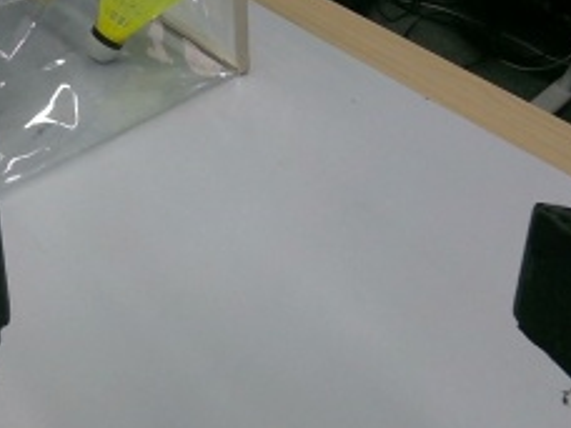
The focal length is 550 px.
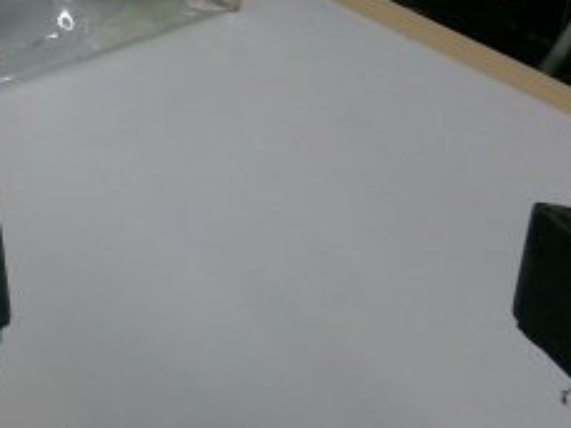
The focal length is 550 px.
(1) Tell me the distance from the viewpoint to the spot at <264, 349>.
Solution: 22.8 centimetres
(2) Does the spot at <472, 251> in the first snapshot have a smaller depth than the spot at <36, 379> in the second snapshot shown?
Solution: no
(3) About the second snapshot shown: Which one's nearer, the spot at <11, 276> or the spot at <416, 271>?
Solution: the spot at <11, 276>
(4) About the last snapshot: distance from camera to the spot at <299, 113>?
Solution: 34.8 centimetres
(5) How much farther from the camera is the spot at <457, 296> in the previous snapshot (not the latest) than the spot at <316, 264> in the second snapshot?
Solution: 5.1 centimetres
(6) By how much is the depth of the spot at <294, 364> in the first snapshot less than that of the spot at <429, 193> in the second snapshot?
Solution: 4.8 centimetres
